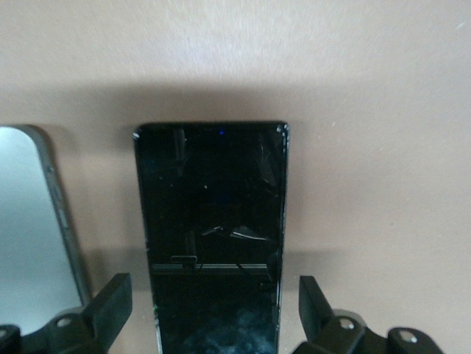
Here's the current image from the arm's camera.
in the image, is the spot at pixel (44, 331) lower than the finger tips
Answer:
Yes.
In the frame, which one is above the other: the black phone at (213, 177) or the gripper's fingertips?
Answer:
In the frame, the black phone at (213, 177) is above the gripper's fingertips.
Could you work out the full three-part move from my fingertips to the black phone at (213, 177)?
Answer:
I'd say 0.00 metres to the left, 0.06 metres up and 0.02 metres back.
